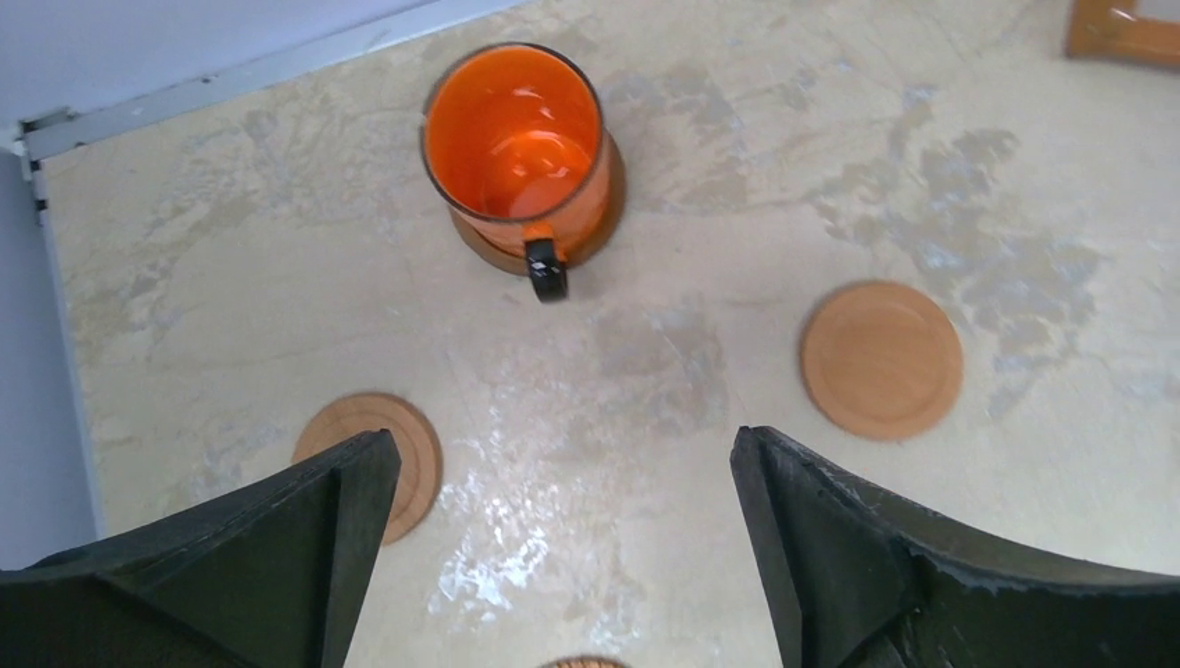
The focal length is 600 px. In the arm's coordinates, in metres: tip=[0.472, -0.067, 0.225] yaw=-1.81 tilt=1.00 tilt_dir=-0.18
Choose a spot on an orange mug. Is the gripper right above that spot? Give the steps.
Orange mug: at (514, 128)
Spot straight below the gripper: (614, 441)
Gap right in the image ≈ -0.056 m
Gap up in the image ≈ 0.178 m
Image right, in the arm's axes = (cos(yaw), sin(yaw)) = (cos(-1.81), sin(-1.81)) = (-0.237, -0.972)
Image up, in the arm's axes = (-sin(yaw), cos(yaw)) = (0.972, -0.237)
Move = gap right × image right + gap up × image up = -0.056 × (-0.237, -0.972) + 0.178 × (0.972, -0.237) = (0.186, 0.012) m
Goal = tip + move = (0.472, -0.067) + (0.186, 0.012) = (0.658, -0.055) m
Length of the move = √(0.186² + 0.012²) = 0.186 m
Lined up (within 0.02 m)? 0.186 ≥ 0.02, so no
